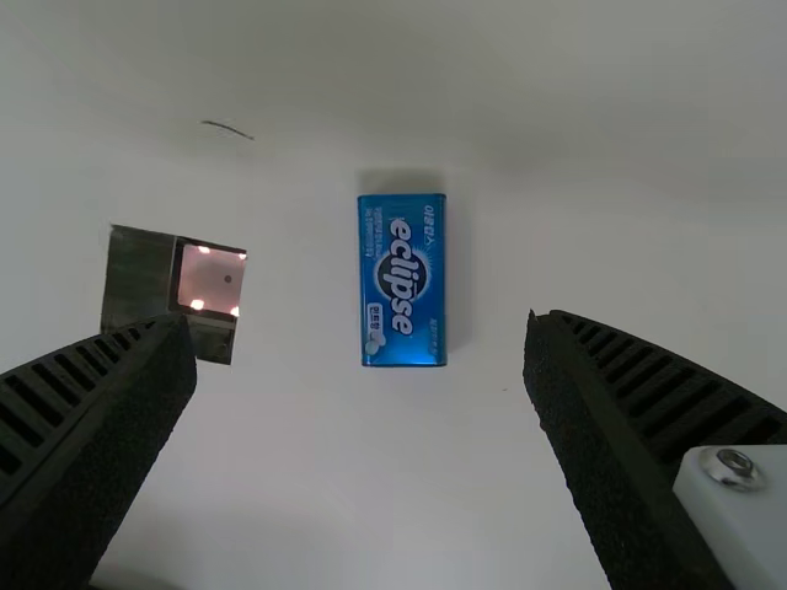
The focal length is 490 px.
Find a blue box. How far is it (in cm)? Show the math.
Pixel: (400, 226)
Opposite edges: (401, 194), (403, 365)
Span in the image = √((403 − 401)² + (365 − 194)²) = 171 px
True span ≈ 7.5 cm
Depth = focal length × true span ÷ span in the image = 490 × 7.5 ÷ 171 = 21.5 cm
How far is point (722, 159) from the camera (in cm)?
21.9
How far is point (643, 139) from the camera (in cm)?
22.0
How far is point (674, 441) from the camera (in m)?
0.071
